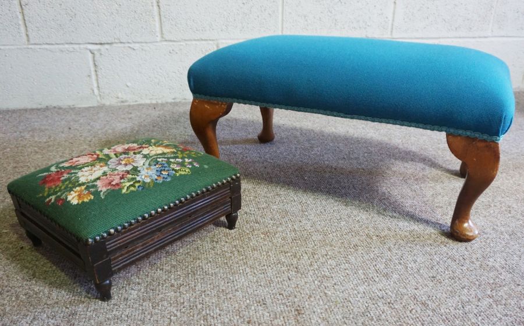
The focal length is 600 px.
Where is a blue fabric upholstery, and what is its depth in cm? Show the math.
Pixel: (364, 82)
Edges: (192, 66), (513, 98)
Size in the image = sqrt((513 - 192)**2 + (98 - 66)**2) = 323 px
Physical size ~ 64.5 cm
Distance = focal length * physical size / size in the image = 600 * 64.5 / 323 = 119.8 cm
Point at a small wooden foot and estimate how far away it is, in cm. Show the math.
Pixel: (474, 181)
Edges: (463, 240), (477, 140)
Size in the image = sqrt((477 - 463)**2 + (240 - 140)**2) = 101 px
Physical size ~ 19.4 cm
Distance = focal length * physical size / size in the image = 600 * 19.4 / 101 = 115.2 cm
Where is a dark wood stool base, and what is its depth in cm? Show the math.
Pixel: (133, 234)
Edges: (35, 244), (239, 208)
Size in the image = sqrt((239 - 35)**2 + (244 - 208)**2) = 207 px
Physical size ~ 37.3 cm
Distance = focal length * physical size / size in the image = 600 * 37.3 / 207 = 108.1 cm
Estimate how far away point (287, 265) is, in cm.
112.2
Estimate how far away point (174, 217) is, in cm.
109.2
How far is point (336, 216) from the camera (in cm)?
127.6
